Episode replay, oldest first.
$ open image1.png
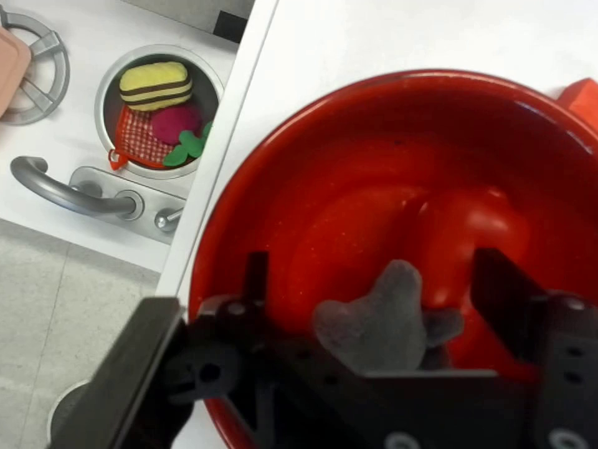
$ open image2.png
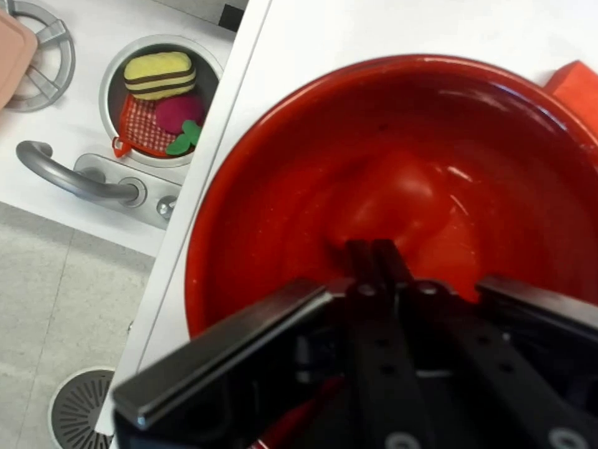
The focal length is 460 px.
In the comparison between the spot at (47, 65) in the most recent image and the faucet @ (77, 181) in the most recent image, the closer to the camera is the faucet @ (77, 181) in the most recent image.
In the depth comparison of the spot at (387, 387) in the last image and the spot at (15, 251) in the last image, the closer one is the spot at (387, 387) in the last image.
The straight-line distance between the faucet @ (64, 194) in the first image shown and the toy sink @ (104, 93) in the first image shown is 19.8 centimeters.
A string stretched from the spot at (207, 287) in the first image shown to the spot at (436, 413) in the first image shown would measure 8.3 centimeters.
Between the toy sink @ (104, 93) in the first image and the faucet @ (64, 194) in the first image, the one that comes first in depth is the faucet.
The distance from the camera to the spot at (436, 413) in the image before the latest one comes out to 8.6 centimeters.
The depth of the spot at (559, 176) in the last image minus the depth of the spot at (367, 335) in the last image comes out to 7.2 centimeters.
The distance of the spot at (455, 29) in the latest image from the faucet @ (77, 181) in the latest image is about 36.8 centimeters.
